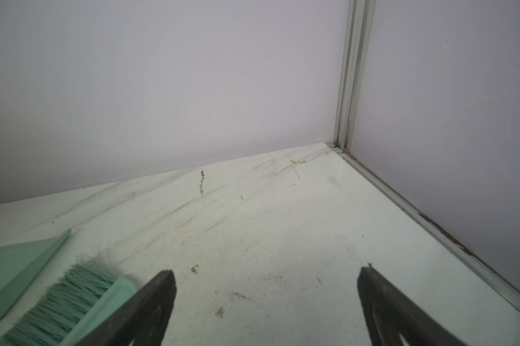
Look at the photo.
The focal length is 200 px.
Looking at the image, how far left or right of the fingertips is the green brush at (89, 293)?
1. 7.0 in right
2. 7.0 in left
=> 2. 7.0 in left
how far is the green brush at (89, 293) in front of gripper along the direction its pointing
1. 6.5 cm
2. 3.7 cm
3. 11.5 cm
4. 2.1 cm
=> 1. 6.5 cm
